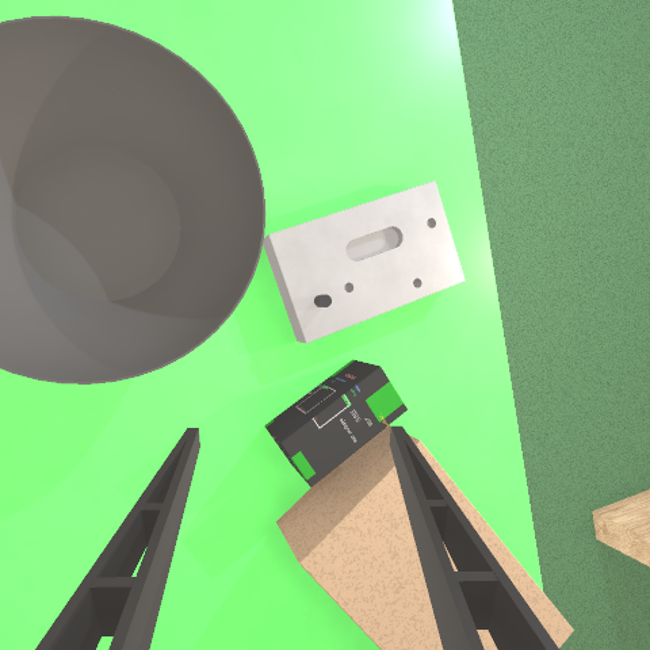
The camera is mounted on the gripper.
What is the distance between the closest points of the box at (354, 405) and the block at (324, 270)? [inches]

1.3

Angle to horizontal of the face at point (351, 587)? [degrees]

0

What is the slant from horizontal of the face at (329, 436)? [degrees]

0

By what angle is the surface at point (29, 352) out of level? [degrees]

62

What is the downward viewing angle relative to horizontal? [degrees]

71

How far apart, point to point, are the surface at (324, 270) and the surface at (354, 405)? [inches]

4.5

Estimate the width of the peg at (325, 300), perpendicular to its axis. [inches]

0.4

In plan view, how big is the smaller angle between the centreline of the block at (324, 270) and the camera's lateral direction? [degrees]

20

